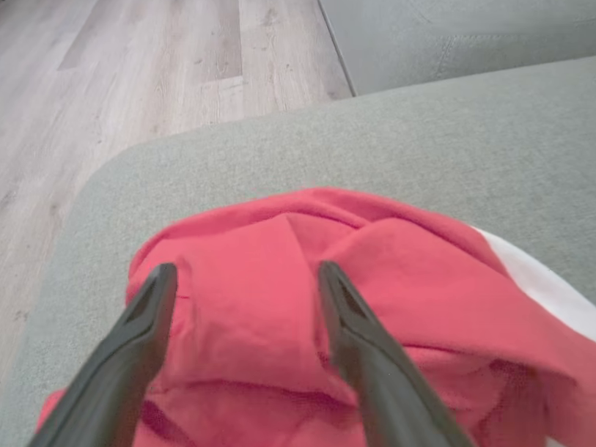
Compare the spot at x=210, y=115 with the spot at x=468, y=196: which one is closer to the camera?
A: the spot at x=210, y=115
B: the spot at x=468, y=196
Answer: B
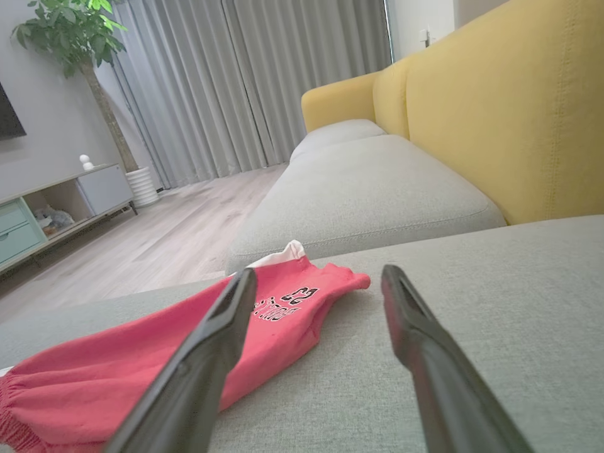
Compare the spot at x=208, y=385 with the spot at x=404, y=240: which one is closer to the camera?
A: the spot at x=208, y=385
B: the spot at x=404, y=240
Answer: A
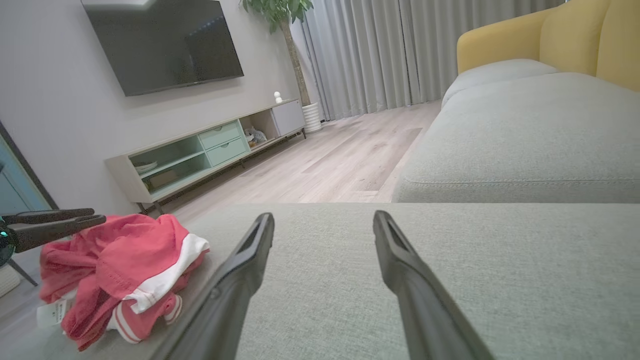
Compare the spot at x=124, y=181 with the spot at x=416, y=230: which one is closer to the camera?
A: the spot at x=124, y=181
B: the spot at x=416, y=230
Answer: B
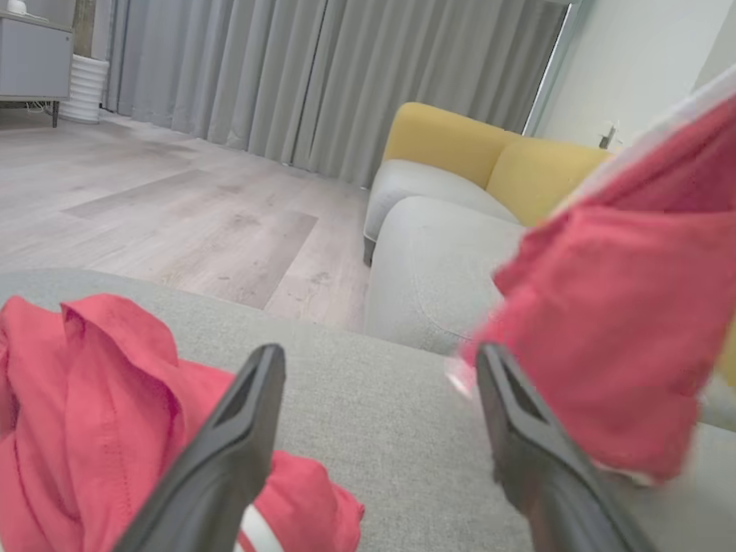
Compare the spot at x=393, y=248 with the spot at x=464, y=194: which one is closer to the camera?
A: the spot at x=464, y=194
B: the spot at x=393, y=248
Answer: B
